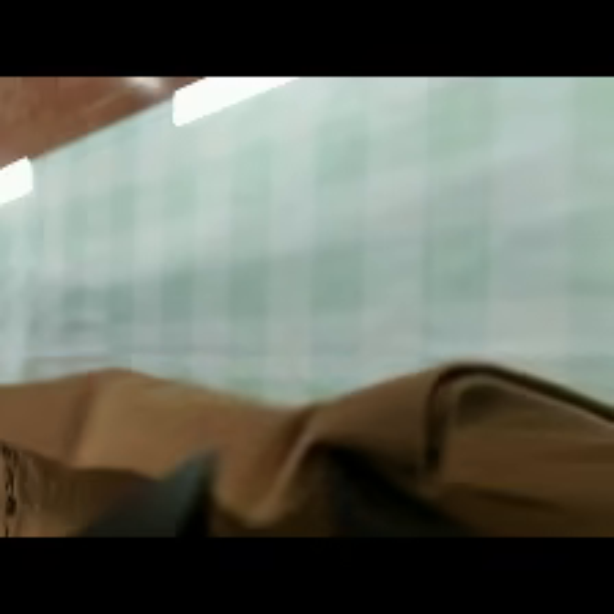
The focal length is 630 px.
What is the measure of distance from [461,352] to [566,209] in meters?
0.085

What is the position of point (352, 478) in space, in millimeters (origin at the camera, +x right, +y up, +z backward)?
(23, -36, -166)

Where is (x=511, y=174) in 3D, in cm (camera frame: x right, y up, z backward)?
(12.3, 8.4, -31.7)

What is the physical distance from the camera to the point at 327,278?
0.394m

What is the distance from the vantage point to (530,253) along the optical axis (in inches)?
12.14

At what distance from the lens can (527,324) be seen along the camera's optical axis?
308mm

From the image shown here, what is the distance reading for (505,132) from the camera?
321mm

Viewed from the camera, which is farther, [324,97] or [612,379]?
[324,97]

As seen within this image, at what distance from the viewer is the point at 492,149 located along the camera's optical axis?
0.325m

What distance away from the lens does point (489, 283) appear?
32.2 centimetres

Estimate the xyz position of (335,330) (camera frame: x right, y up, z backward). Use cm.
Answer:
(4.3, 0.7, -38.7)

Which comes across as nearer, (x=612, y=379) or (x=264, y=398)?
(x=612, y=379)

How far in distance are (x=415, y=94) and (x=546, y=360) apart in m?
0.167

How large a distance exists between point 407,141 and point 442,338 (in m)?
0.116

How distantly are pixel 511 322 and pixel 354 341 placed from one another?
0.094 m

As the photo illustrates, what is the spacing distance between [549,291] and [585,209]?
0.133 feet

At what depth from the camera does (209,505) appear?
0.180 m

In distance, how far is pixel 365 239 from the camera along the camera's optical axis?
14.78 inches

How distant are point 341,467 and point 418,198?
8.67 inches

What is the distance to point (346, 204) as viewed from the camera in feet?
1.267

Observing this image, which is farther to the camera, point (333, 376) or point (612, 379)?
point (333, 376)
